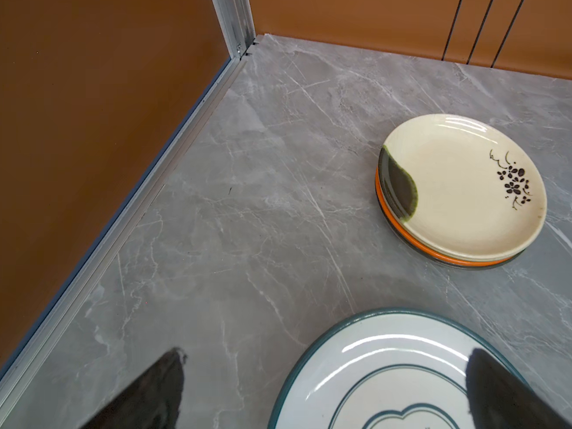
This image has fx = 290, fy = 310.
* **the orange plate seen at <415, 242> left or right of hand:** Right.
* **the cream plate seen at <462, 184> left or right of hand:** Right.
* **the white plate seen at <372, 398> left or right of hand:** Right.
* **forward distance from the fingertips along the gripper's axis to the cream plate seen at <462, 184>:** 20.7 cm.
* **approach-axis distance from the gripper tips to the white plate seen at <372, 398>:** 5.8 cm.
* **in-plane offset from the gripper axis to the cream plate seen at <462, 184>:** Right: 14.1 cm, down: 3.1 cm.
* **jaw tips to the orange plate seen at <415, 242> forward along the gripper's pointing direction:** 14.7 cm.
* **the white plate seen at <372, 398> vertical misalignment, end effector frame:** Down: 11.1 cm.
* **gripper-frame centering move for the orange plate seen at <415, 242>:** Right: 8.0 cm, down: 5.5 cm.
